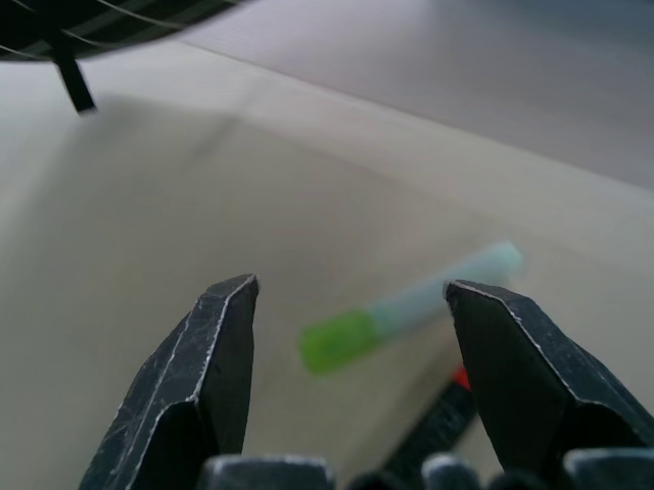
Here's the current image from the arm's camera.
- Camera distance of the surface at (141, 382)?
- ~62 millimetres.
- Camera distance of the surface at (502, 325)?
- ~75 millimetres.
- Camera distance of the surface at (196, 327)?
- ~70 millimetres.
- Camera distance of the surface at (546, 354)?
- ~64 millimetres.
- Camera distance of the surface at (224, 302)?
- ~76 millimetres.
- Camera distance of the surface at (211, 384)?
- ~62 millimetres.
